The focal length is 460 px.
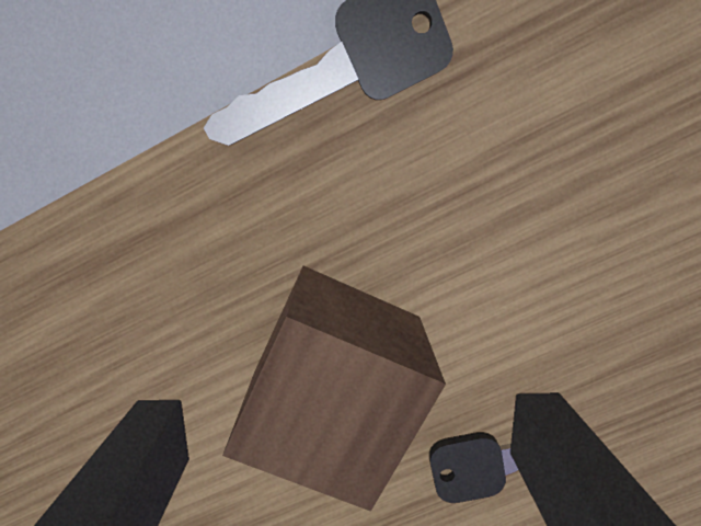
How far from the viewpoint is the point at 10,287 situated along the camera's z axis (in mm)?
109

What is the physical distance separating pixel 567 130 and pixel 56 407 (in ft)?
0.459

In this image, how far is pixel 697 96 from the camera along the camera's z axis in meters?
0.098

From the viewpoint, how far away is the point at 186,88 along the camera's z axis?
97 millimetres

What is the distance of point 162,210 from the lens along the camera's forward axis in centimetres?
10.4

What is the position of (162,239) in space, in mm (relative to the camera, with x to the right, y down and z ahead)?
(-43, -5, 106)

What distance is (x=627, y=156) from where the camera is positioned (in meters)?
0.101

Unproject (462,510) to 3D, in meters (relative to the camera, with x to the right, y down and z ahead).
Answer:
(0.031, 0.069, 0.128)

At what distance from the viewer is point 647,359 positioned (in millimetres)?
115

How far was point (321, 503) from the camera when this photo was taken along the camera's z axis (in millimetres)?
127

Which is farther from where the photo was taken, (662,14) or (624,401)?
(624,401)

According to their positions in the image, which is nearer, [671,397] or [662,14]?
[662,14]

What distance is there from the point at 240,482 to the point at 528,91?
12.0cm

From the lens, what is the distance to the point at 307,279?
99 mm

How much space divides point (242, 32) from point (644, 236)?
10.0cm

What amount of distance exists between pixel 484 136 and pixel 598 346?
60 millimetres
